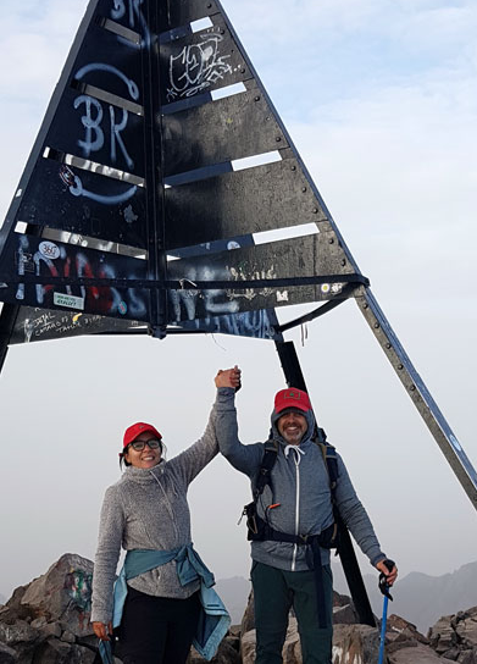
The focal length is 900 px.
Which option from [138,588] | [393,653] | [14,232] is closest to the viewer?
[138,588]

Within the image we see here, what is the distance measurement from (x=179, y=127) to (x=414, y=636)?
6.48 metres

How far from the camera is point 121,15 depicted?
781 centimetres

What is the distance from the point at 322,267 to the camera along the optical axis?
7.43 metres

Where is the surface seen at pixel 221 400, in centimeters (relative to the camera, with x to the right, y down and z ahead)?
(-12, 47, 610)

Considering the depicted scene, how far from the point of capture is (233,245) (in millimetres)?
7746

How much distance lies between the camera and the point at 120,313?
23.8ft

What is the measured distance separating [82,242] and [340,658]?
156 inches

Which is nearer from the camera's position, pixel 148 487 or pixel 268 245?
pixel 148 487

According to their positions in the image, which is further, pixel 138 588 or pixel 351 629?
pixel 351 629

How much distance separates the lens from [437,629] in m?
11.6

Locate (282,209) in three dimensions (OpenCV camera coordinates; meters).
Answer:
(0.36, -1.02, 7.55)

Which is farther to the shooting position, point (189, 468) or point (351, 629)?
point (351, 629)

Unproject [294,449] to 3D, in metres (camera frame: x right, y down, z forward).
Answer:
(0.39, 0.83, 6.33)

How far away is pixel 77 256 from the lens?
23.0 feet

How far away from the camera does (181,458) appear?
5.89 metres

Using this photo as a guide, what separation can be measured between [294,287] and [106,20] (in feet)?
9.08

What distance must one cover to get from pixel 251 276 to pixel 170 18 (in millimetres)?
2441

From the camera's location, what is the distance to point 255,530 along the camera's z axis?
6.23 meters

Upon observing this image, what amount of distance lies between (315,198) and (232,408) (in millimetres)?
2197

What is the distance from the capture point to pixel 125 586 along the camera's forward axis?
5.45 metres

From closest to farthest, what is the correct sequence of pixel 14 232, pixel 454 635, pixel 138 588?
pixel 138 588
pixel 14 232
pixel 454 635

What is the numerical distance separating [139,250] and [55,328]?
1368mm
